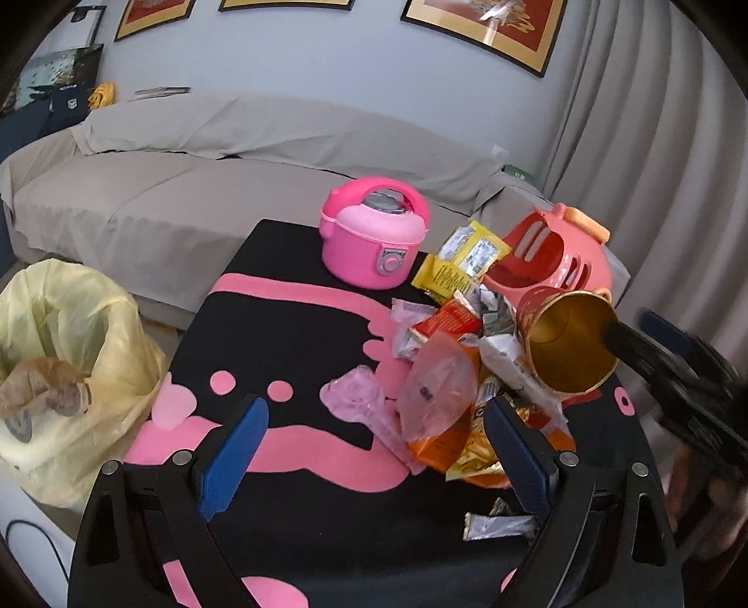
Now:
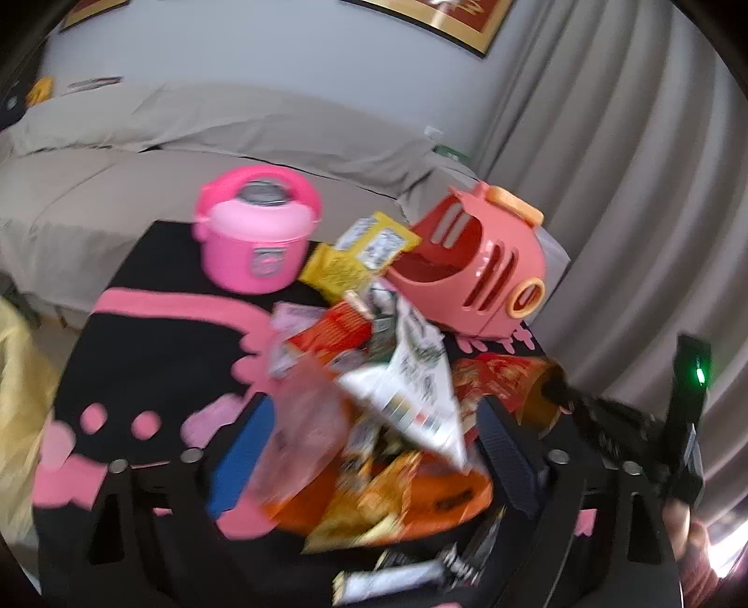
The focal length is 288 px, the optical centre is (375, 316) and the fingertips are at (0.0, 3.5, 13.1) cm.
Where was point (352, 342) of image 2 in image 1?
[469, 329]
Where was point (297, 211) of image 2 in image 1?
[413, 219]
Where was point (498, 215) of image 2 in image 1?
[574, 232]
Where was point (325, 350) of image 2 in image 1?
[449, 333]
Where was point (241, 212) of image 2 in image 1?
[369, 215]
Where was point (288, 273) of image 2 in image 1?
[404, 274]
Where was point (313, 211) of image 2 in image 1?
[424, 221]
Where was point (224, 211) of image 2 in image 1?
[353, 214]
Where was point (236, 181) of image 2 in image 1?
[362, 189]
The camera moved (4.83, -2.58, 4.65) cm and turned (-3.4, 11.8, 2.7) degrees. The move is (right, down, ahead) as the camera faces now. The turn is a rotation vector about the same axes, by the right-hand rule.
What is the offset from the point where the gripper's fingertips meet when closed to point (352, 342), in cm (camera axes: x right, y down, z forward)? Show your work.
In image 1: (469, 329)
Lens distortion: small
Without the rotation = (469, 329) rotated by (3.4, -11.8, -2.7) degrees = (407, 309)
Shift in x = 407 - 352 = 55 px
Pixels from centre = 407 - 375 = 32 px
Depth = (focal length * move right - pixels from centre * move ahead) / shift = (288 * 4.83 - 32 * 4.65) / 55 = (1391.04 - 148.8) / 55 = 1242.24 / 55 = 22.6 cm
Right of the camera = (x - centre x) * depth / focal length = (352 - 375) * 22.6 / 288 = -1.8 cm
Down from the camera = (y - centre y) * depth / focal length = (342 - 316) * 22.6 / 288 = 2.0 cm
Offset = (right, down, depth) - fingertips = (-1.8, 2.0, 22.6) - (0.0, 3.5, 13.1) = (-1.8, -1.5, 9.5) cm
Between the fingers? no
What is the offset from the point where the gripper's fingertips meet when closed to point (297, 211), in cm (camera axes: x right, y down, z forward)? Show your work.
In image 1: (413, 219)
Lens distortion: too large to triangulate
Depth by eye: about 24.7 cm
Right of the camera: about -7.2 cm
Down from the camera: about -9.8 cm
Offset = (right, down, depth) - fingertips = (-7.2, -9.8, 24.7) - (0.0, 3.5, 13.1) = (-7.2, -13.3, 11.6) cm
Between the fingers? no
